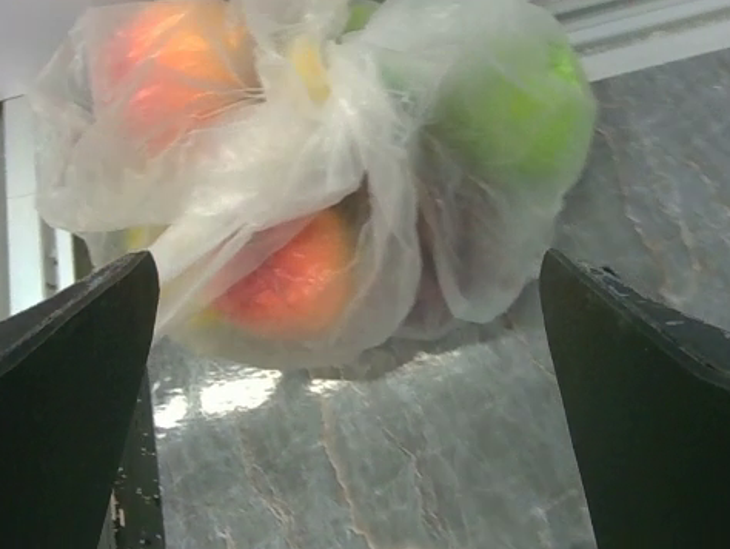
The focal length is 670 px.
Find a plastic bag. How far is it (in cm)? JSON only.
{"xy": [279, 147], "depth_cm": 24.0}
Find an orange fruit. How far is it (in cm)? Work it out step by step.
Position in the image: (288, 301)
Edges: (252, 330), (353, 245)
Apparent span = √((353 - 252)² + (330 - 245)²) = 132 px
Actual span ≈ 5.4 cm
Depth = focal length · actual span / apparent span = 670 · 5.4 / 132 = 27.4 cm
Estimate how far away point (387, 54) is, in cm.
24.5
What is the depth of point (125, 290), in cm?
13.0
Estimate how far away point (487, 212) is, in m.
0.275
